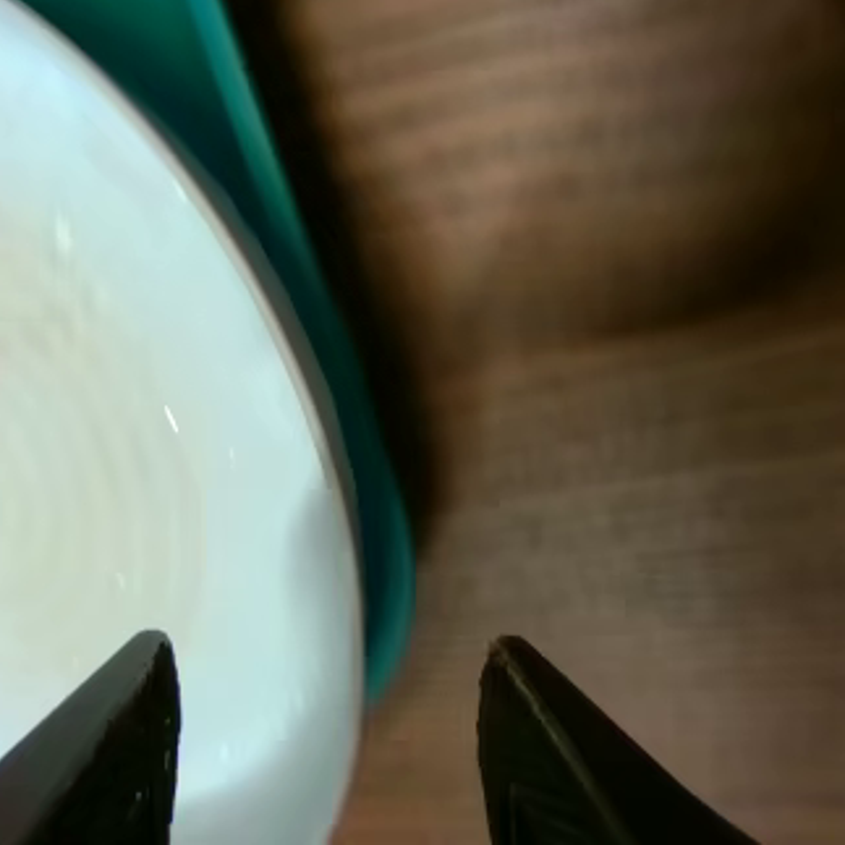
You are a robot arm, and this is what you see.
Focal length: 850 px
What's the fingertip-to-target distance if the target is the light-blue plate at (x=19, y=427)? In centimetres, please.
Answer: Roughly 7.9 centimetres.
